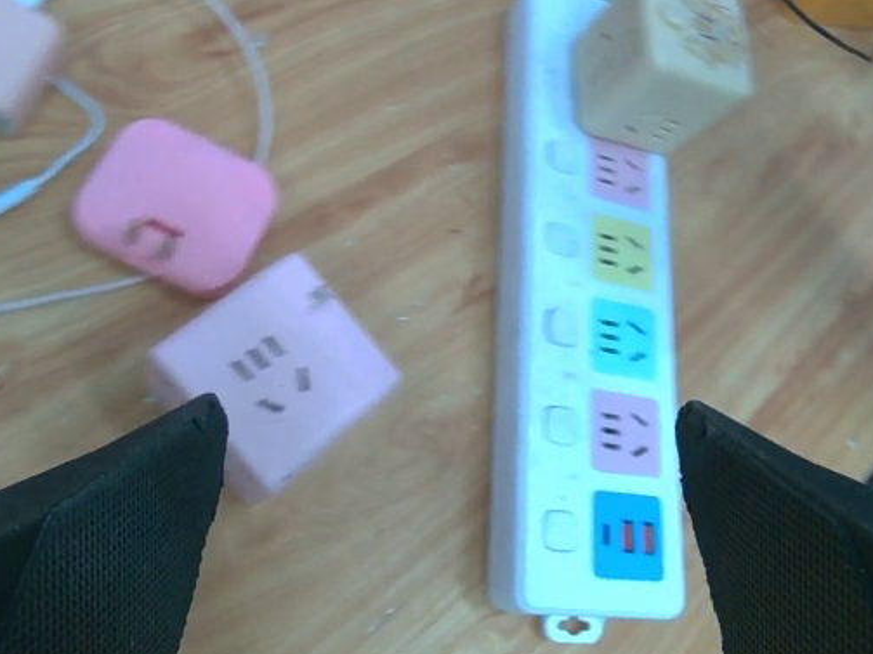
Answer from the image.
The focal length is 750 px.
Which way should the gripper move sideways to bump into the white power strip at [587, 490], right or left, from the camera's view? Answer in JSON.
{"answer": "right"}

Which of the beige cube plug or the white power strip survives longer if the picture is cropped downward from its top? Answer in JSON.
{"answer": "the white power strip"}

Would the beige cube plug be in the half of this photo touching the neighbouring image if the neighbour went on the left? Answer in JSON.
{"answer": "no"}

Turning the image 90 degrees counterclockwise, in which half would the beige cube plug land, top or bottom? Answer in JSON.
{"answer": "top"}

